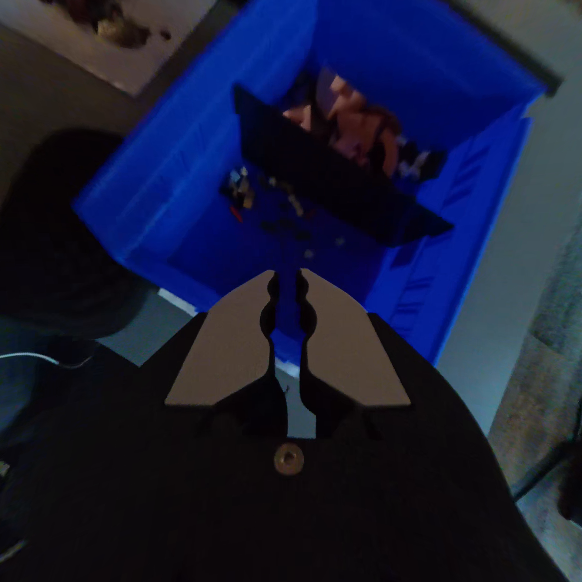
**Question:** Give me the range from the camera to the surface at [129, 289]. Reply in plain English.
**Answer:** The camera is 0.208 m from the surface at [129, 289].

**Question:** Give me the range from the camera to the blue bin located at [176, 163]. Reply in plain English.
**Answer:** The camera is 0.165 m from the blue bin located at [176, 163].

**Question:** Give me the range from the camera to the surface at [462, 218]. Reply in plain English.
**Answer:** The camera is 0.194 m from the surface at [462, 218].

**Question:** Give me the range from the camera to the surface at [109, 378]. Reply in plain English.
**Answer:** The camera is 0.264 m from the surface at [109, 378].

**Question:** Give me the range from the camera to the surface at [4, 291]. Reply in plain English.
**Answer:** The camera is 0.191 m from the surface at [4, 291].

**Question:** Give me the range from the camera to the surface at [48, 171]. Reply in plain English.
**Answer:** The camera is 0.211 m from the surface at [48, 171].

